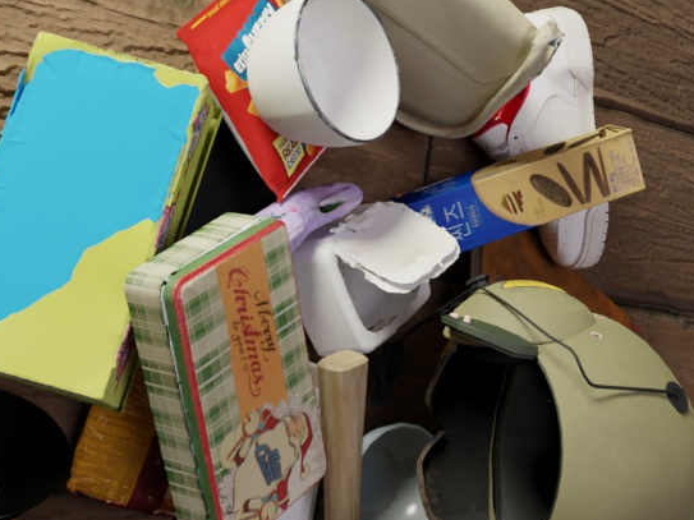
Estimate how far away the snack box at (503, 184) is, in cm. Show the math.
Opposite edges: (409, 208), (632, 135)
Physical size ≈ 19.8 cm
Apparent size = sqrt((632 - 409)^2 + (208 - 135)^2) = 235 px
Focal length ≈ 1170 px
Depth = focal length * physical size / apparent size = 1170 * 19.8 / 235 = 98.6 cm
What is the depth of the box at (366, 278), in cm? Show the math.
Opposite edges: (311, 346), (435, 222)
Physical size ≈ 13.6 cm
Apparent size = sqrt((435 - 311)^2 + (346 - 222)^2) = 175 px
Depth = focal length * physical size / apparent size = 1170 * 13.6 / 175 = 90.9 cm
